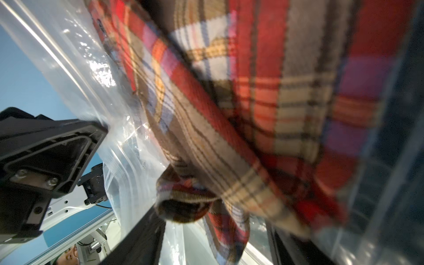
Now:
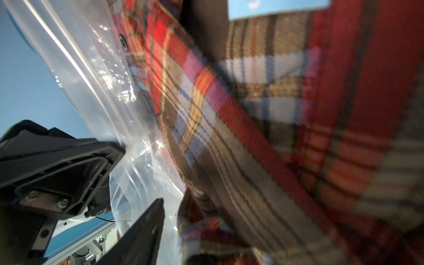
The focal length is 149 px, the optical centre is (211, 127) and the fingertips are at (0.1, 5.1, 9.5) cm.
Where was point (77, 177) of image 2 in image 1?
[65, 159]
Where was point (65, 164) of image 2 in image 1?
[49, 143]
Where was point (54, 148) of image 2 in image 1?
[38, 129]
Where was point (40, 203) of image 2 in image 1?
[30, 181]
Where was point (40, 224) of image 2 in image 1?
[33, 201]
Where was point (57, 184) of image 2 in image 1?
[46, 164]
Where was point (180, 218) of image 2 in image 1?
[159, 179]
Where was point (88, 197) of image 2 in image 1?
[76, 175]
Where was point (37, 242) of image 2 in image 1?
[31, 217]
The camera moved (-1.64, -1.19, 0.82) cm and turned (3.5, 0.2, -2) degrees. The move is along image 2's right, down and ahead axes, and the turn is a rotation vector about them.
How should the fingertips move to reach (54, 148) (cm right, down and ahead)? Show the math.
In image 1: (38, 129)
Lens distortion: small, but non-square pixels can throw off triangulation
Estimated depth: about 11.0 cm
Right of the camera = (x - centre x) * depth / focal length = (54 - 211) * 11.0 / 149 = -11.6 cm
Down from the camera = (y - centre y) * depth / focal length = (148 - 127) * 11.0 / 149 = 1.6 cm
Offset = (right, down, depth) - fingertips = (-11.6, 1.6, 11.0) - (0.1, 5.1, 9.5) = (-11.7, -3.5, 1.5) cm
Would closing now pinch that exact spot? no
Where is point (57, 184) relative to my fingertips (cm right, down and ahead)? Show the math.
In image 1: (46, 164)
Lens distortion: small, but non-square pixels can throw off triangulation
Estimated depth: about 12.3 cm
Right of the camera: about -12.8 cm
Down from the camera: about 4.4 cm
Offset = (right, down, depth) - fingertips = (-12.8, 4.4, 12.3) - (0.1, 5.1, 9.5) = (-12.9, -0.7, 2.8) cm
Would closing now pinch that exact spot? no
